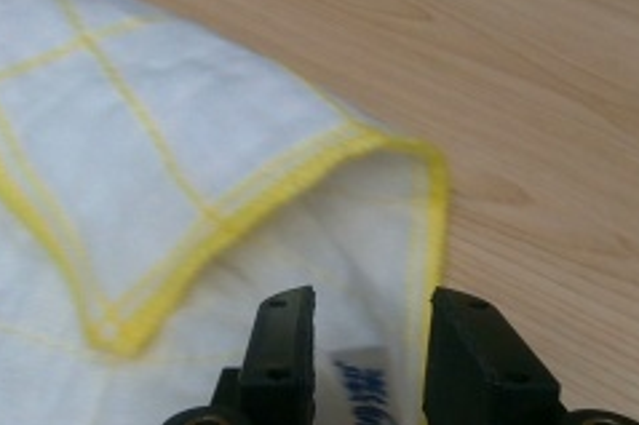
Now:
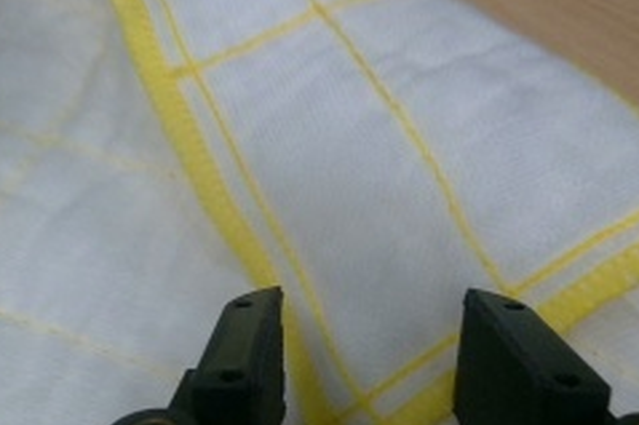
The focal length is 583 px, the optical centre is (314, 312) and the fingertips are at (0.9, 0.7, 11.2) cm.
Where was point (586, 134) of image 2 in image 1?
[271, 102]
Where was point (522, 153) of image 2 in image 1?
[222, 118]
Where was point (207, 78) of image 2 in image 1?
out of view
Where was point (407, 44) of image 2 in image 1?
[147, 55]
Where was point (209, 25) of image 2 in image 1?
out of view
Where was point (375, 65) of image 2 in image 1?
[121, 72]
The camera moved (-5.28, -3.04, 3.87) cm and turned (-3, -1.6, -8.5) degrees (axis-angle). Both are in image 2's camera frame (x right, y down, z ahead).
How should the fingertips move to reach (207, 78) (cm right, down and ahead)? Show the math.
Same point in image 1: out of view, so can't triangulate
Depth: about 14.4 cm
Right of the camera = (x - centre x) * depth / focal length = (207 - 314) * 14.4 / 583 = -2.6 cm
Down from the camera = (y - centre y) * depth / focal length = (78 - 312) * 14.4 / 583 = -5.8 cm
From the fingertips = (right, down, depth) - fingertips = (-2.6, -5.8, 14.4) - (0.9, 0.7, 11.2) = (-3.5, -6.5, 3.2) cm
Between the fingers? no
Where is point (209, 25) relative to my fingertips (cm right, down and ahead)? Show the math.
Same point in image 1: out of view, so can't triangulate
Depth: about 14.8 cm
Right of the camera = (x - centre x) * depth / focal length = (209 - 314) * 14.8 / 583 = -2.7 cm
Down from the camera = (y - centre y) * depth / focal length = (25 - 312) * 14.8 / 583 = -7.3 cm
From the fingertips = (right, down, depth) - fingertips = (-2.7, -7.3, 14.8) - (0.9, 0.7, 11.2) = (-3.6, -8.0, 3.6) cm
Between the fingers? no
